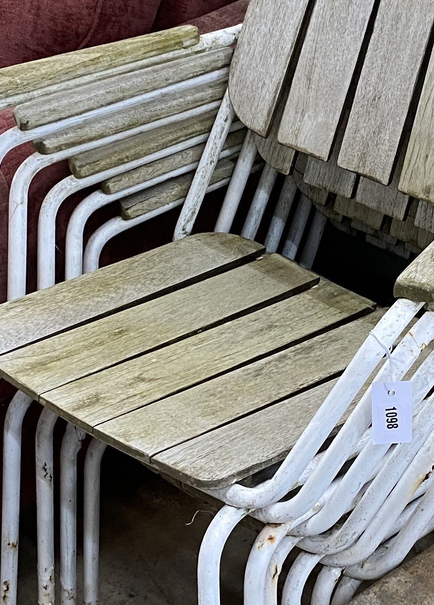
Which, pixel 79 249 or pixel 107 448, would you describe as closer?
pixel 79 249

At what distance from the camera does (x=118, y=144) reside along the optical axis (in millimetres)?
1538

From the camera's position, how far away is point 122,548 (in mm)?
1862

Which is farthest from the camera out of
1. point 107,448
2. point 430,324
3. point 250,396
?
point 107,448

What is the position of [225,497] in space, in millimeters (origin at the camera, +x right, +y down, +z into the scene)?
(9, 200, 1135)

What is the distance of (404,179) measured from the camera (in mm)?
1454

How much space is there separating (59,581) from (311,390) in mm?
655

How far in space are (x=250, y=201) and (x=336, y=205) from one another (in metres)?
0.24

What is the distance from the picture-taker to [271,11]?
5.10 ft

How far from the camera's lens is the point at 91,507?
5.16 feet

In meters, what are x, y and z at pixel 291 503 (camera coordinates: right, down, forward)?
(0.07, 0.19, 1.07)

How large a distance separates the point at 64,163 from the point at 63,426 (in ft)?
1.48

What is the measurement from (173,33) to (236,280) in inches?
13.6

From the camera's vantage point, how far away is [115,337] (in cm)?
140

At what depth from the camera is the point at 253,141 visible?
164cm

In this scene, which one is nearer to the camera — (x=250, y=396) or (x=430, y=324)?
(x=430, y=324)

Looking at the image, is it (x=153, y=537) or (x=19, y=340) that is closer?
(x=19, y=340)

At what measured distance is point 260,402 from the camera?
129cm

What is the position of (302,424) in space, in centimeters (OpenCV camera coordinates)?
(10, 14, 125)

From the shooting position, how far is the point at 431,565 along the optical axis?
119 centimetres

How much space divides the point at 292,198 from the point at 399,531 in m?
0.67

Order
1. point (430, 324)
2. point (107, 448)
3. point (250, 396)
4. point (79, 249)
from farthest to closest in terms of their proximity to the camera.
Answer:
1. point (107, 448)
2. point (79, 249)
3. point (250, 396)
4. point (430, 324)

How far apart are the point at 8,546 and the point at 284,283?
53 centimetres
